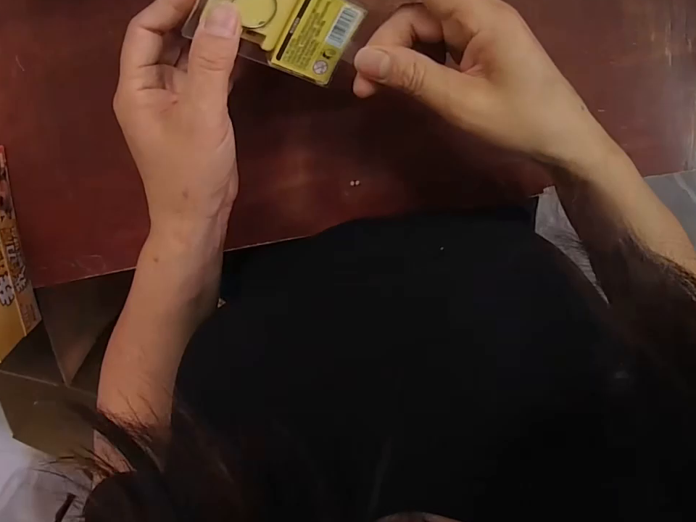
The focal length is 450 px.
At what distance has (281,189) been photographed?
0.358 metres

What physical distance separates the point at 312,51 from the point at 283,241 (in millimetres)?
187

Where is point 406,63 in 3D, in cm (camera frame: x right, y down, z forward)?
(2.9, -9.6, 20.2)

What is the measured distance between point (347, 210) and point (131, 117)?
20.2 centimetres

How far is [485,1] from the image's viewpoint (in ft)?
0.576

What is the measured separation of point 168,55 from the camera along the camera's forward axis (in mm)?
228

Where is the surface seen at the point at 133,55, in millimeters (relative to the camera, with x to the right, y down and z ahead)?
(-114, -108, 199)

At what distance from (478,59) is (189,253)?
0.187 metres

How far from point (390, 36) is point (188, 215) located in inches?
5.63

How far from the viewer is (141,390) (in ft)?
0.906

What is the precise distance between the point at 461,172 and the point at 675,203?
1063 millimetres

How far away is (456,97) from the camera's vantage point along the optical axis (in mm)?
198

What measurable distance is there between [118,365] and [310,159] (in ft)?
0.715

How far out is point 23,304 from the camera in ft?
1.259

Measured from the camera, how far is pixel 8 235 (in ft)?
1.162

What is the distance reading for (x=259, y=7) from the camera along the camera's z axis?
200 millimetres

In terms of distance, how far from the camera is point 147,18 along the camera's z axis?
194 millimetres

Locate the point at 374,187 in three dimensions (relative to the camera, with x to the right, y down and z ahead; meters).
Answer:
(0.022, -0.061, 0.367)
